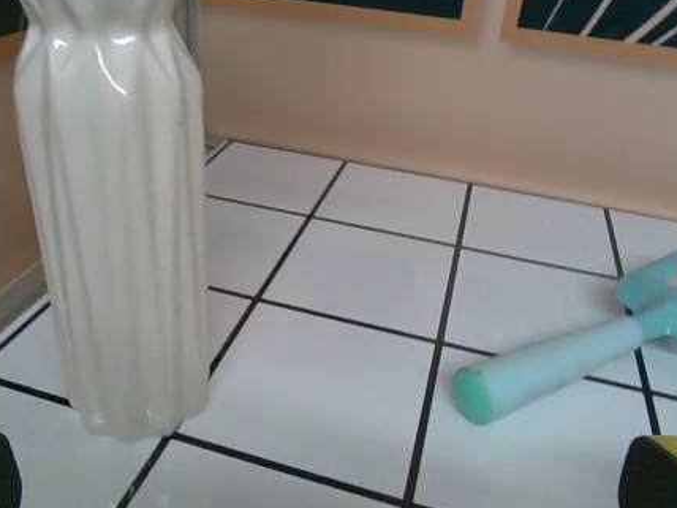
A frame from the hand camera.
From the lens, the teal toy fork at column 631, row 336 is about 313 millimeters away.
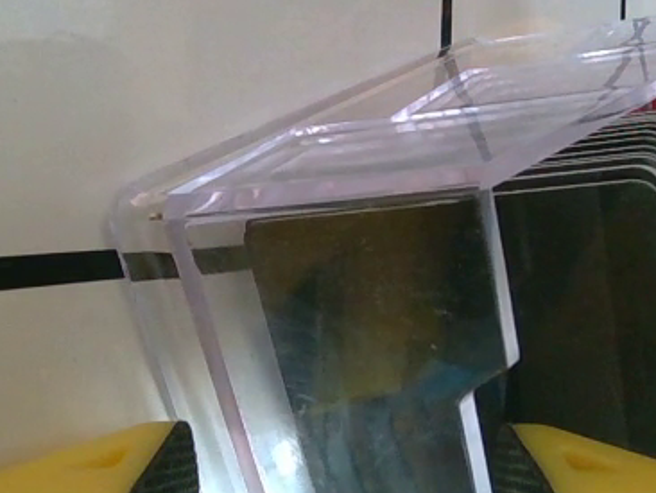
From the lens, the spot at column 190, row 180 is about 100 millimeters away.
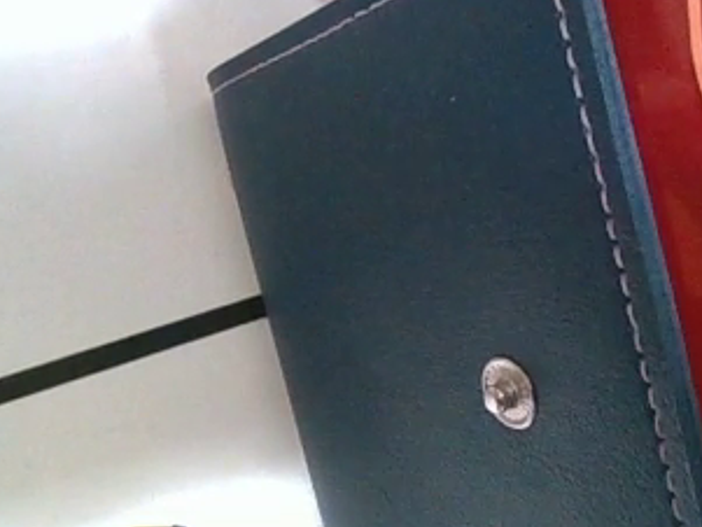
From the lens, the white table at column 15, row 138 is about 153 millimeters away.
